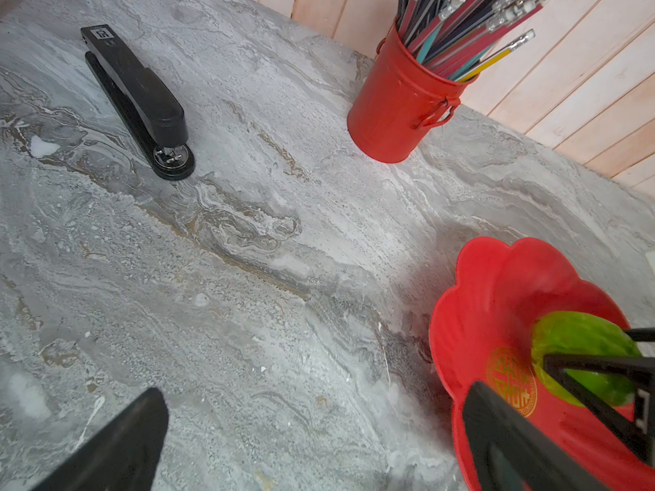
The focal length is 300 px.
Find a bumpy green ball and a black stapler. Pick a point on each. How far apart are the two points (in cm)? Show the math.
Bumpy green ball: pixel (584, 339), depth ≈ 25.2 cm
Black stapler: pixel (138, 95), depth ≈ 23.7 cm
Gap across the image ≈ 40.5 cm
Depth gap = 25.2 − 23.7 = 1.5 cm
Straight-line distance = √(gap across the image² + depth gap²) = √(40.5² + 1.5²) = 40.5 cm
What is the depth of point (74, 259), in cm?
22.9
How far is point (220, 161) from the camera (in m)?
0.300
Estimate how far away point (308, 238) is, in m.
0.295
